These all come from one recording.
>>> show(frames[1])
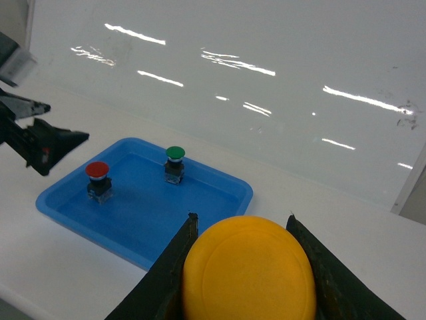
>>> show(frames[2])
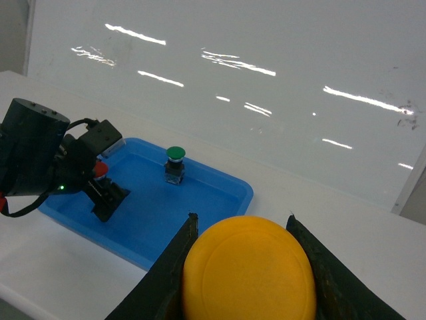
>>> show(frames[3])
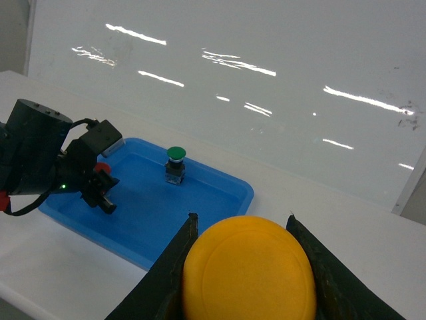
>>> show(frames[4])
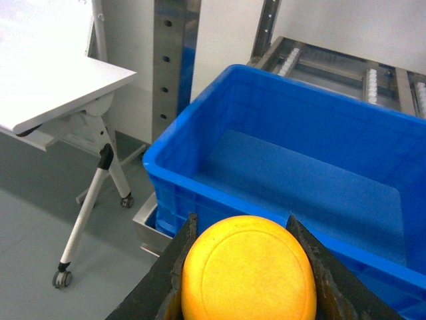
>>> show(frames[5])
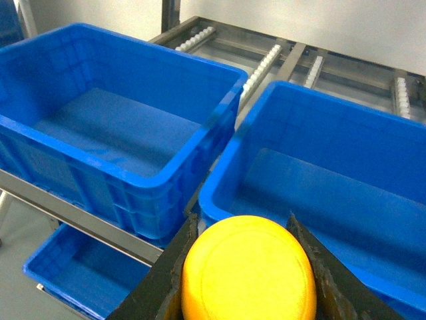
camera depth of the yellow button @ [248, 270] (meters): 0.069
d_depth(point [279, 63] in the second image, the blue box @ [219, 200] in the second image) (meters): 0.089
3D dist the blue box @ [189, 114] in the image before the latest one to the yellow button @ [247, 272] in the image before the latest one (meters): 0.352
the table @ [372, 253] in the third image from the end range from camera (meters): 0.506
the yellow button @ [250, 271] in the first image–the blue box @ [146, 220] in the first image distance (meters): 0.436
